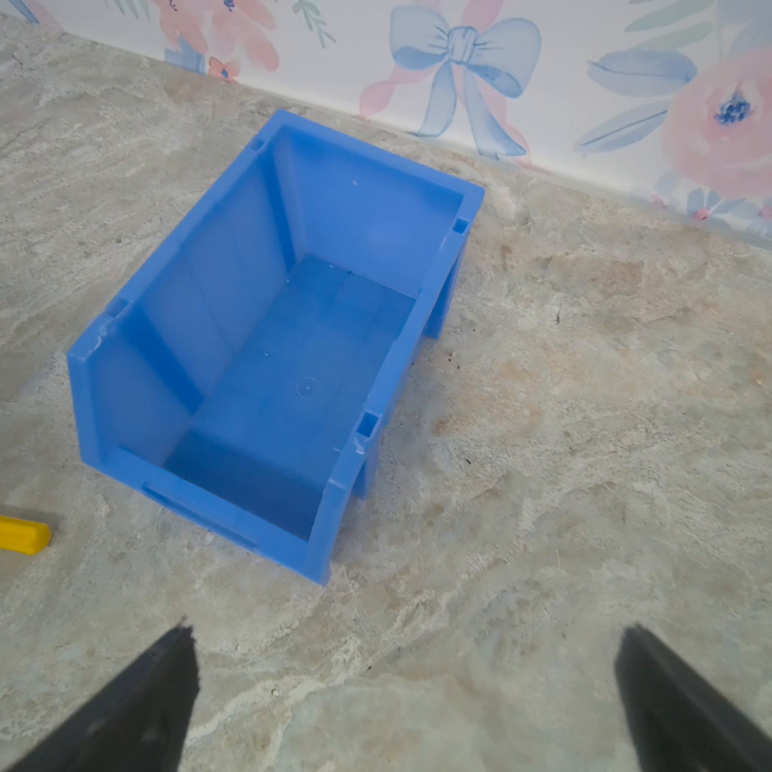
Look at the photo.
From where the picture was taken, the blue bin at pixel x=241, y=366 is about 13.5 in away.
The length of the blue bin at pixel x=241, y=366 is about 9.7 in.
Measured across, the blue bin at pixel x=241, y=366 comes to 6.1 in.
